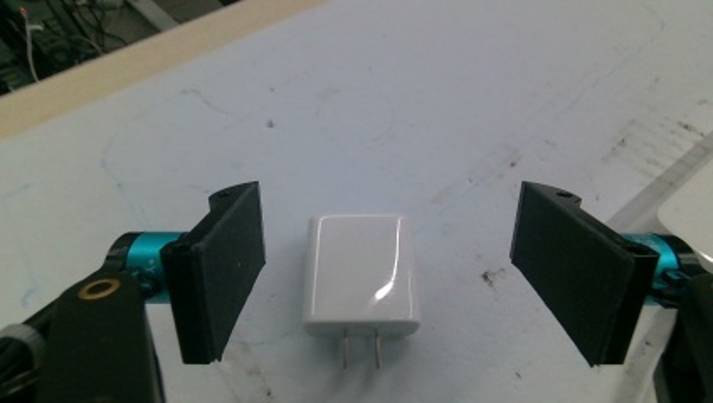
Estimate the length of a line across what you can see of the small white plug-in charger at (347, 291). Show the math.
Actual size ~ 4.5 cm
Endpoints: (305, 291), (416, 291)
Size in the image = 416 - 305 = 111 px
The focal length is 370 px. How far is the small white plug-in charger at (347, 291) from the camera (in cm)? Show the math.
Depth = focal length * actual size / size in the image = 370 * 4.5 / 111 = 15.0 cm
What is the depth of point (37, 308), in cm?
16.9
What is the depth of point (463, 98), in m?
0.246
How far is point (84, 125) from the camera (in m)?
0.231
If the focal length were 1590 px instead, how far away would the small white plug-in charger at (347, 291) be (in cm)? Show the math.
Depth = focal length * actual size / size in the image = 1590 * 4.5 / 111 = 64.5 cm
